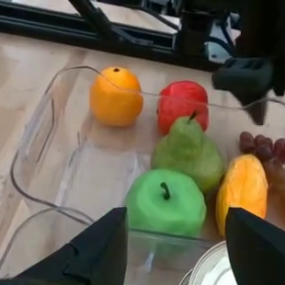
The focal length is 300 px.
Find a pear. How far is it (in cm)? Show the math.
Position in the image: (188, 157)
Opposite edges: (161, 137), (223, 166)
Apparent size = √((223 − 161)² + (166 − 137)²) = 68 px
True size ≈ 7.1 cm
Distance from the camera = focal length × true size ÷ apparent size = 300 × 7.1 ÷ 68 = 31.3 cm
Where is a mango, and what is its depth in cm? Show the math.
Position in the image: (240, 192)
Opposite edges: (217, 195), (267, 195)
Apparent size = 267 − 217 = 50 px
True size ≈ 4.9 cm
Distance from the camera = focal length × true size ÷ apparent size = 300 × 4.9 ÷ 50 = 29.4 cm
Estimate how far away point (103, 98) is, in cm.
36.3
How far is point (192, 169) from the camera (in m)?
0.296
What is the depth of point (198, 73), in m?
0.514
